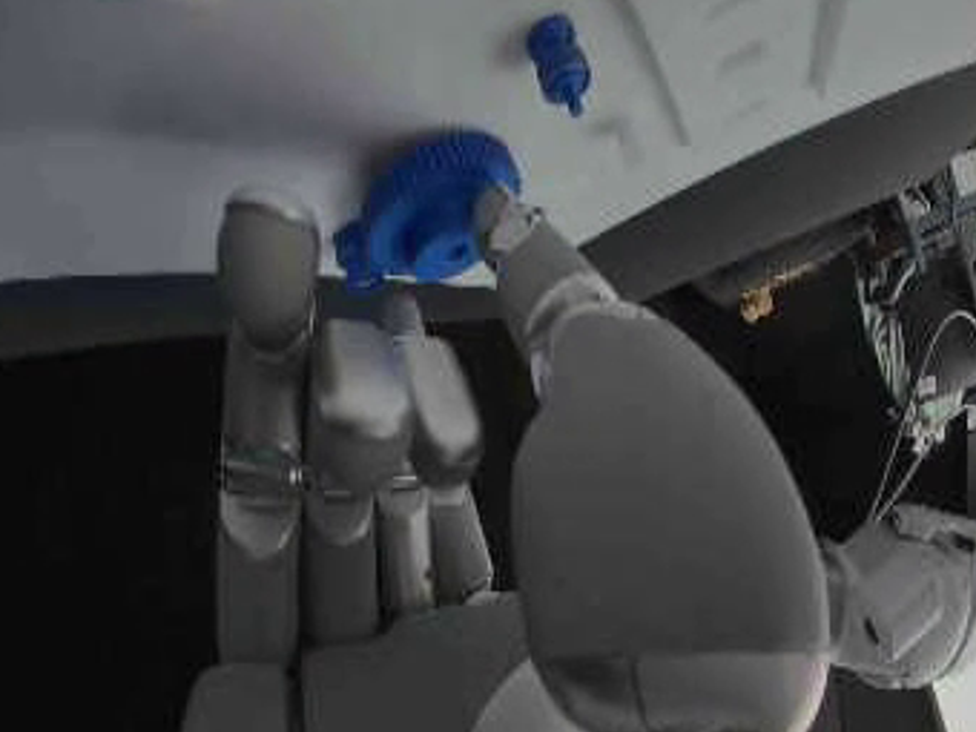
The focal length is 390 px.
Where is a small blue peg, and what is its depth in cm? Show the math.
Location: (561, 58)
Opposite edges: (542, 19), (579, 115)
Size in pixels = sqrt((579 - 542)**2 + (115 - 19)**2) = 103 px
Physical size ~ 2.3 cm
Distance = focal length * physical size / size in pixels = 390 * 2.3 / 103 = 8.7 cm
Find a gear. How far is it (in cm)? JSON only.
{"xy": [417, 210], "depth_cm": 12.3}
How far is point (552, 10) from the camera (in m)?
0.079
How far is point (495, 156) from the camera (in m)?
0.120
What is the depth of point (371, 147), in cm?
10.9
